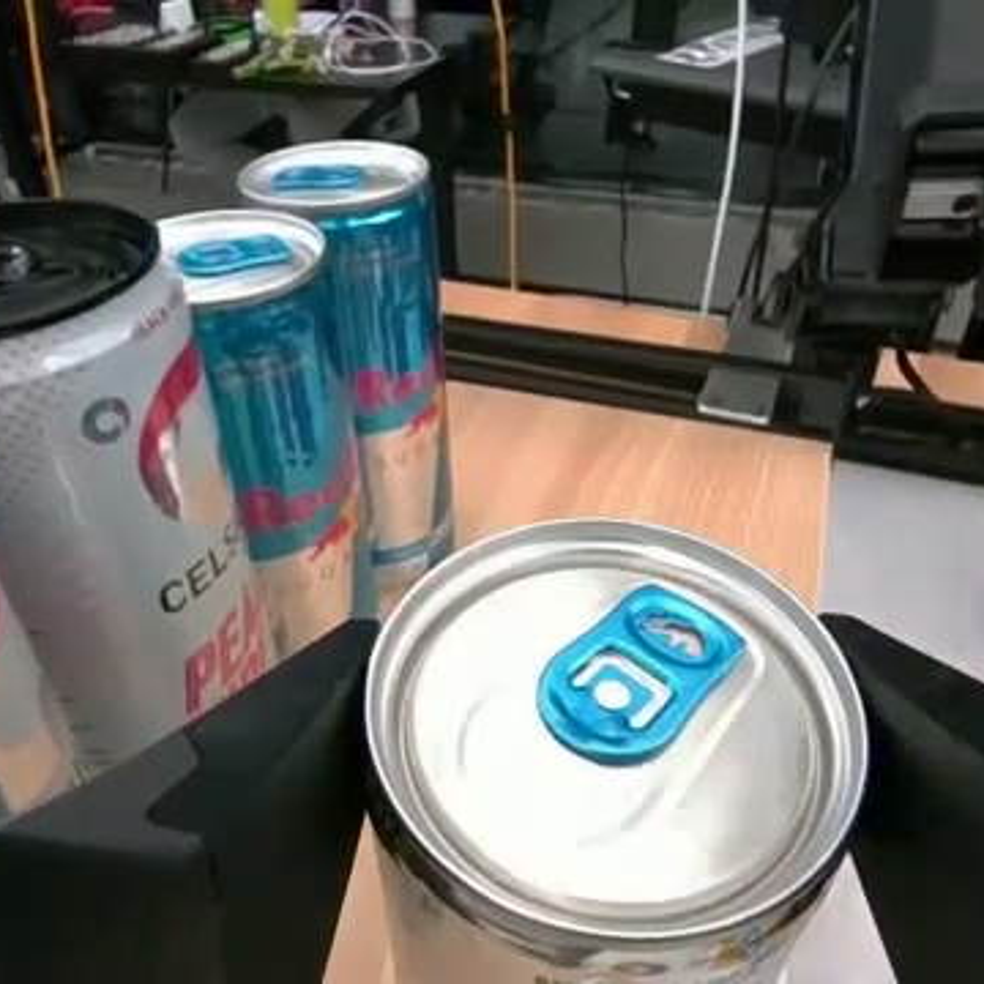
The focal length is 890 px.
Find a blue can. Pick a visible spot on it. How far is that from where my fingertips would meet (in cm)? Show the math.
Where the fingertips would meet: at (579, 655), depth ≈ 11.0 cm
Blue can: at (353, 181), depth ≈ 23.0 cm
Forward = object depth − fingertip depth = 23.0 − 11.0 = 12.0 cm
Right of the fingertips ≈ -4.7 cm
Down from the fingertips ≈ -10.2 cm
Distance = √(forward² + right² + down²) = √(12.0² + (-4.7)² + (-10.2)²) = 16.4 cm
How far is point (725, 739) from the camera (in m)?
0.09
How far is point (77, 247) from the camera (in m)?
0.14
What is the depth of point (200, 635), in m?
0.17
